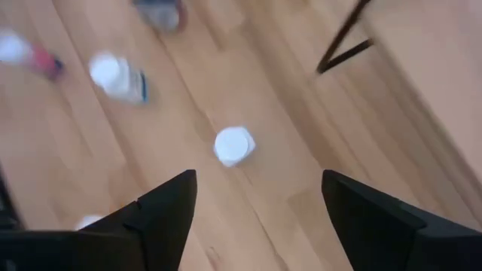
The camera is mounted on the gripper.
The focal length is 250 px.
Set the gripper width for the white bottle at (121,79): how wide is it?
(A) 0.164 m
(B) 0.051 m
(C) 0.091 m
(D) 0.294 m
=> B
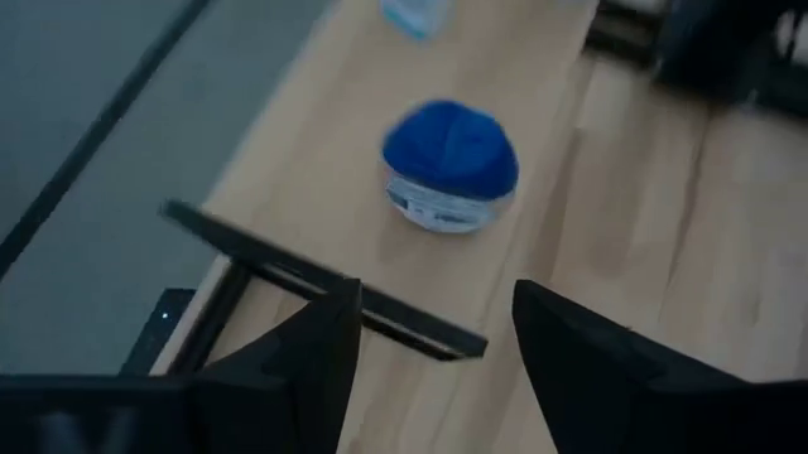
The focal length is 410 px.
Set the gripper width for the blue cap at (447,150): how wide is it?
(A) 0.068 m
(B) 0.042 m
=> B
